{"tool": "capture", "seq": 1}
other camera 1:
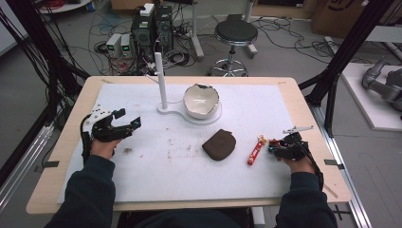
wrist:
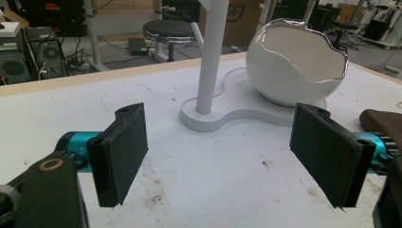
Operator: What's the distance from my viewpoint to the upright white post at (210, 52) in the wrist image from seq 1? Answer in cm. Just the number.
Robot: 22
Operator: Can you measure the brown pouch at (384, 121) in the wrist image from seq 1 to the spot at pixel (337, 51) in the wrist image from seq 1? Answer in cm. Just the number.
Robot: 11
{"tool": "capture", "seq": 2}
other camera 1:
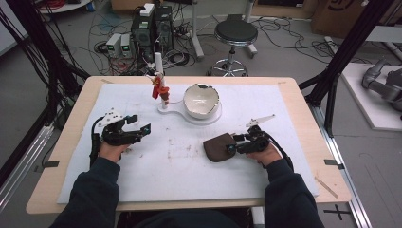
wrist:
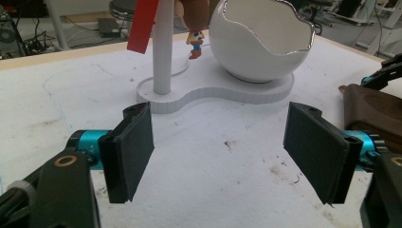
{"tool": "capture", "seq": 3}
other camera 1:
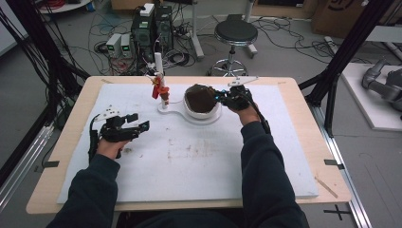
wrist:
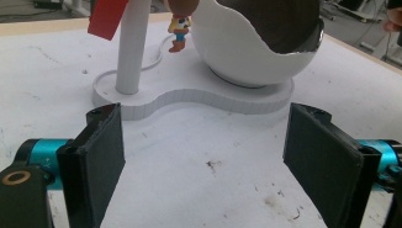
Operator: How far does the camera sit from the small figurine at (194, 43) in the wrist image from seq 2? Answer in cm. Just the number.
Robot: 18
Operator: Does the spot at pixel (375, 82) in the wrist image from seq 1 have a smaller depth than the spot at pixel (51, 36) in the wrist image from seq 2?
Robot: Yes.
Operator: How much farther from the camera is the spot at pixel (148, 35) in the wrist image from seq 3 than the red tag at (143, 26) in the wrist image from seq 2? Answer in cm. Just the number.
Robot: 20
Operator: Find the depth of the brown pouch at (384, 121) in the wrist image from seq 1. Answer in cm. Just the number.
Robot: 28
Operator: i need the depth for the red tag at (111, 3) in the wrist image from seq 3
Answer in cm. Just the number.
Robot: 16
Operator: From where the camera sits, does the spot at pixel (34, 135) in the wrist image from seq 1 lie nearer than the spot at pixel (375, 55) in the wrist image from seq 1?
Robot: Yes.
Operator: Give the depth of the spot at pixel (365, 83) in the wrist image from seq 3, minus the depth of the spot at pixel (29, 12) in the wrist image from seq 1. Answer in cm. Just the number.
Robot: -156
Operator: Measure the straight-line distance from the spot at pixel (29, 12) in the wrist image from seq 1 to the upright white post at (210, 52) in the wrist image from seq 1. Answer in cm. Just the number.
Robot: 263
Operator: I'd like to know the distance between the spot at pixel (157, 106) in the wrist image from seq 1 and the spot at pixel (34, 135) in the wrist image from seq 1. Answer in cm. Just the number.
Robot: 14
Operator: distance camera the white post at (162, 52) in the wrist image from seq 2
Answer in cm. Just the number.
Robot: 21
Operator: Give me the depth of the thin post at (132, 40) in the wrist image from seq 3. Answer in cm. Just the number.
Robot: 20
